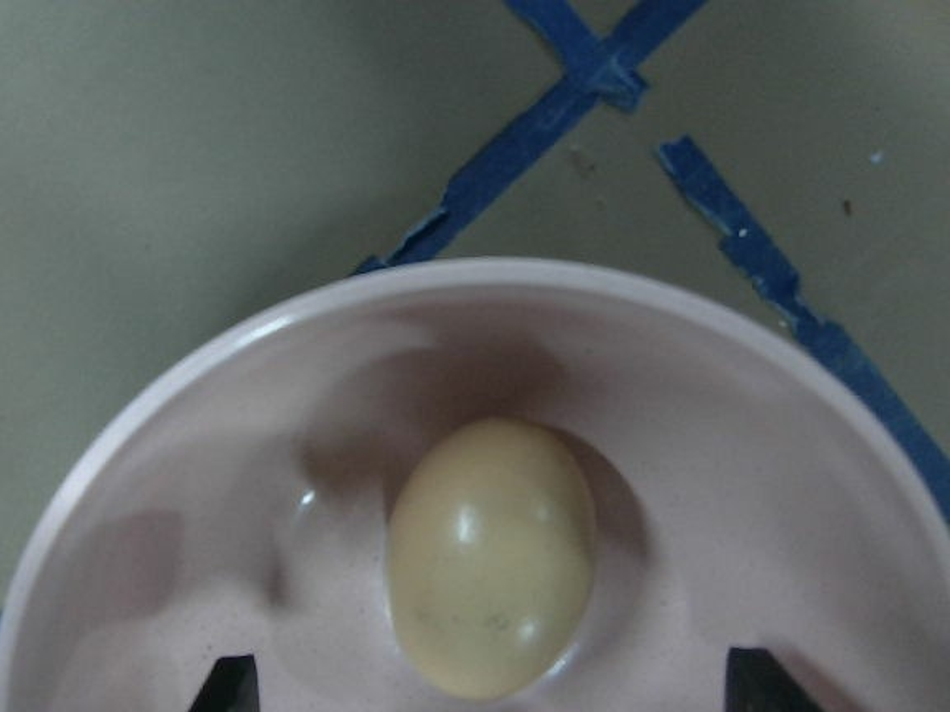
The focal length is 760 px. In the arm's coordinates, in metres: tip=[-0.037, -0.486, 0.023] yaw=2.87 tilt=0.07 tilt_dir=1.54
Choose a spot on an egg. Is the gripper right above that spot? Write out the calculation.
Egg: pixel (490, 543)
Where the gripper would land: (485, 671)
Gap right in the image ≈ 0.000 m
Gap up in the image ≈ 0.032 m
Image right, in the arm's axes = (cos(yaw), sin(yaw)) = (cos(2.87), sin(2.87)) = (-0.963, 0.268)
Image up, in the arm's axes = (-sin(yaw), cos(yaw)) = (-0.268, -0.963)
Move = gap right · image right + gap up · image up = 0.000 · (-0.963, 0.268) + 0.032 · (-0.268, -0.963) = (-0.009, -0.031) m
New position = tip + move = (-0.037, -0.486) + (-0.009, -0.031) = (-0.046, -0.517) m
Distance to move = √((-0.009)² + (-0.031)²) = 0.032 m
Lined up (within 0.02 m)? 0.032 ≥ 0.02, so no
